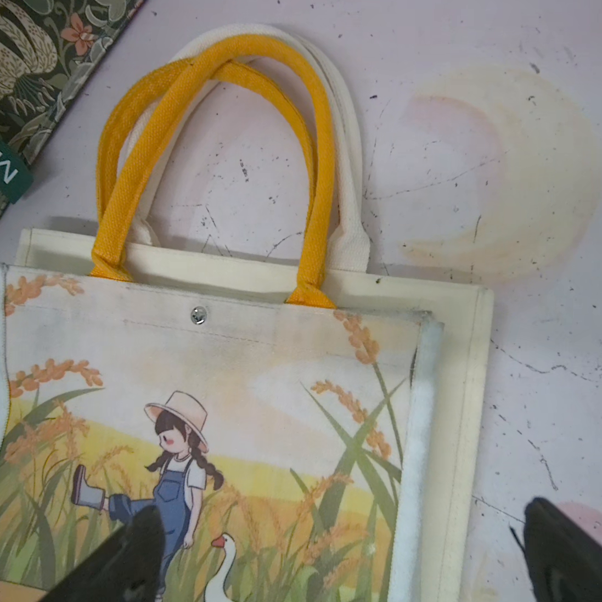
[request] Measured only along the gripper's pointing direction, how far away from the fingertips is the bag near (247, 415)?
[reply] Approximately 12.6 cm
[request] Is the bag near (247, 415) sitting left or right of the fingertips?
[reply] Left
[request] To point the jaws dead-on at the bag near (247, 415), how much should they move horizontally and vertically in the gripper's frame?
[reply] 6.2 cm to the left and 7.6 cm down
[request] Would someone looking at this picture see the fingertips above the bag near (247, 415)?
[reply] No
